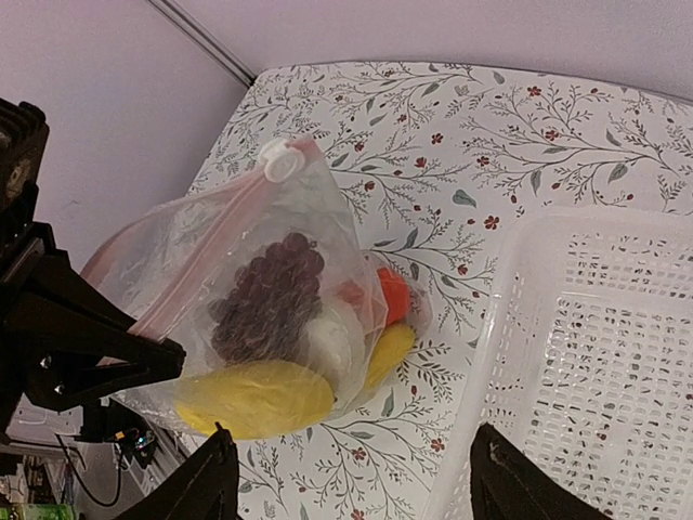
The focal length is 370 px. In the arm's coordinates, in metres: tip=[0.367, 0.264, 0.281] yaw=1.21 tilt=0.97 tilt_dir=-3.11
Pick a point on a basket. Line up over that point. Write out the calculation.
Basket: pixel (580, 376)
Spot straight below the gripper: (495, 415)
Offset right in the picture ≈ 0.085 m
Offset up in the picture ≈ 0.024 m
Picture right, in the arm's axes = (cos(yaw), sin(yaw)) = (cos(1.21), sin(1.21)) = (0.353, 0.936)
Picture up, in the arm's axes = (-sin(yaw), cos(yaw)) = (-0.936, 0.353)
Move = offset right × picture right + offset up × picture up = 0.085 × (0.353, 0.936) + 0.024 × (-0.936, 0.353) = (0.008, 0.088) m
Target = tip + move = (0.367, 0.264) + (0.008, 0.088) = (0.375, 0.352) m
Length of the move = √(0.008² + 0.088²) = 0.088 m
Already lined up (within 0.02 m)? 0.088 ≥ 0.02, so no
